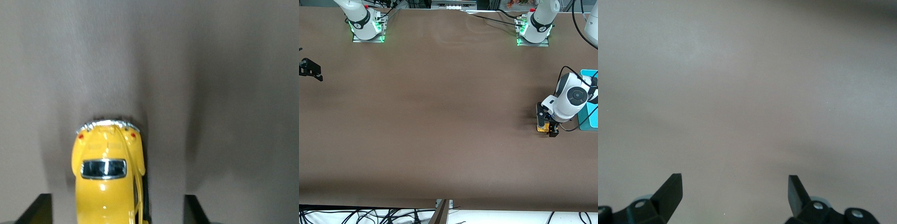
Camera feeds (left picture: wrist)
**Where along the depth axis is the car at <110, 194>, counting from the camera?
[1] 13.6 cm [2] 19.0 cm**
[1] 13.6 cm

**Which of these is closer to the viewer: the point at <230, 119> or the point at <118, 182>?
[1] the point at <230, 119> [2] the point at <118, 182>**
[2] the point at <118, 182>

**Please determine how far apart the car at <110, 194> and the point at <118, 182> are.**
0.8 cm

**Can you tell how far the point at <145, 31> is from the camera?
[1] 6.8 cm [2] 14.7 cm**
[2] 14.7 cm

